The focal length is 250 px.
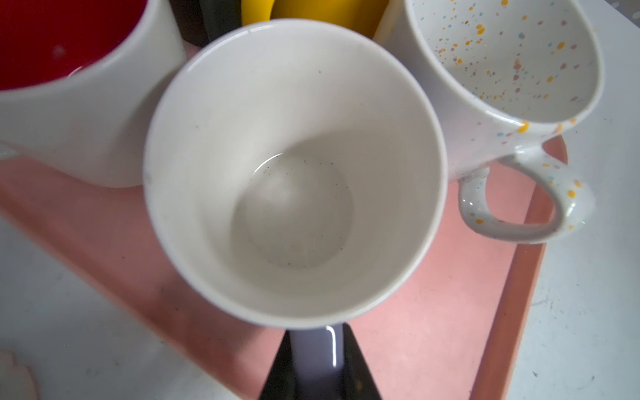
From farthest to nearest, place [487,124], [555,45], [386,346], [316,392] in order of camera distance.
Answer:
1. [386,346]
2. [555,45]
3. [487,124]
4. [316,392]

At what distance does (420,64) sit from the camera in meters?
0.09

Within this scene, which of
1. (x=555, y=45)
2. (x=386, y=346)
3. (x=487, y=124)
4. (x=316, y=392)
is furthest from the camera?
(x=386, y=346)

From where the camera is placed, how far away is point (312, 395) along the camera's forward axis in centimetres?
6.5

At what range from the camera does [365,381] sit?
0.06 m

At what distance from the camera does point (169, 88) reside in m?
0.07

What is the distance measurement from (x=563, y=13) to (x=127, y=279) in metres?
0.24

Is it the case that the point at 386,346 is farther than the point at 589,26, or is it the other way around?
the point at 386,346

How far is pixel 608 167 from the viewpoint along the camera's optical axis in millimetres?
228

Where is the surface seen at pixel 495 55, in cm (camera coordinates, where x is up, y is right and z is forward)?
(7.5, 9.8, 13.8)

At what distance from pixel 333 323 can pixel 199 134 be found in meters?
0.07

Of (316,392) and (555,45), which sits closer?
(316,392)

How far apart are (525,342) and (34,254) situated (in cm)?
29.5

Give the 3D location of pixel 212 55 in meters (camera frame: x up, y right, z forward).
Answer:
(0.043, -0.034, 0.077)

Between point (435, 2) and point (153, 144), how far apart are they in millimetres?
146

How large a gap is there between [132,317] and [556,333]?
26.8cm

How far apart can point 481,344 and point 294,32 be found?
19.5 cm

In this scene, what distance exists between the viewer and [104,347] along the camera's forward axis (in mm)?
124

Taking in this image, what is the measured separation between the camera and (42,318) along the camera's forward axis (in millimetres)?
121

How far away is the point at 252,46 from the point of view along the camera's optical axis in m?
0.08

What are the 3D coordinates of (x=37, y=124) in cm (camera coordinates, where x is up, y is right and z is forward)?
(2.2, -8.8, 7.5)

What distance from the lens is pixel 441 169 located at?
0.243ft
